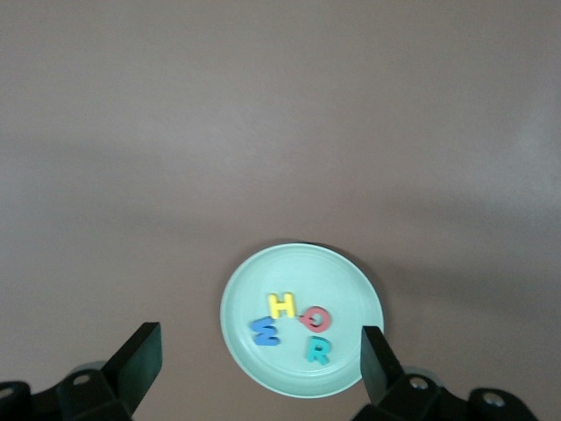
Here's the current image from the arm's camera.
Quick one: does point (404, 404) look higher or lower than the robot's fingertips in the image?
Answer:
lower
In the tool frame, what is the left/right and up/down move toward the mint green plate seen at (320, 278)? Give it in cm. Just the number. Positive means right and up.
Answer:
5.6, -4.1
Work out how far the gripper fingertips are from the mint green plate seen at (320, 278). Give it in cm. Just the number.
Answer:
26.9
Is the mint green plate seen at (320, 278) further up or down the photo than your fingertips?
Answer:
up
